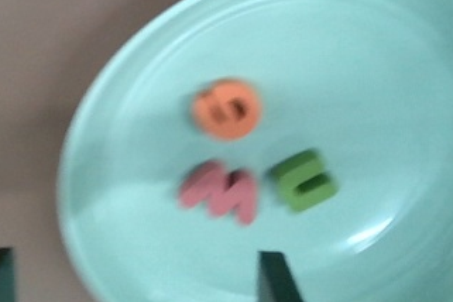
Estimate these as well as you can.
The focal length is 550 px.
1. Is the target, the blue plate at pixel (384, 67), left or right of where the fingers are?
right
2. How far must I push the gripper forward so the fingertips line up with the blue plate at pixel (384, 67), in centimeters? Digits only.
6.4
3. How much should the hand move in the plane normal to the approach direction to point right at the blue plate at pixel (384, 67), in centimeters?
right 9.6 / up 5.6
